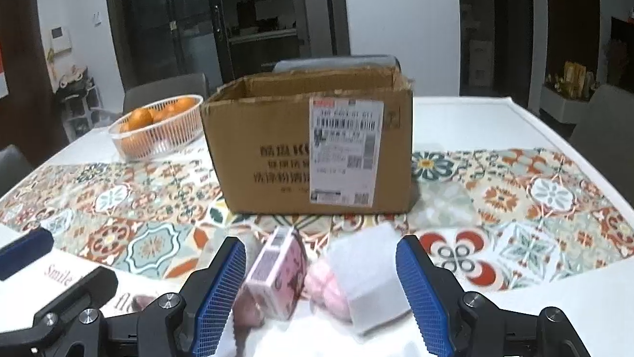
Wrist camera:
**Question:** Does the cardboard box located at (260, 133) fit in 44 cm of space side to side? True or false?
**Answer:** true

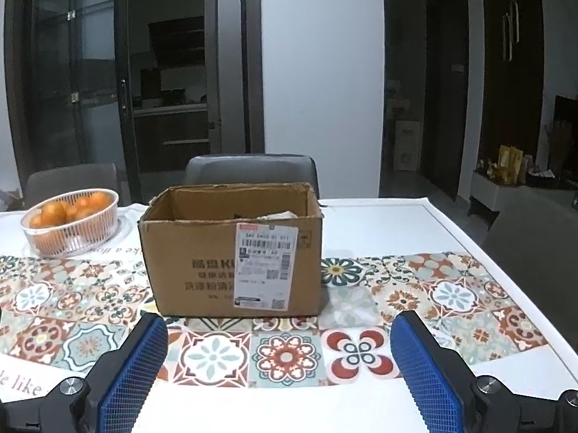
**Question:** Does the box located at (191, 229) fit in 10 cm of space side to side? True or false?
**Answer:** false

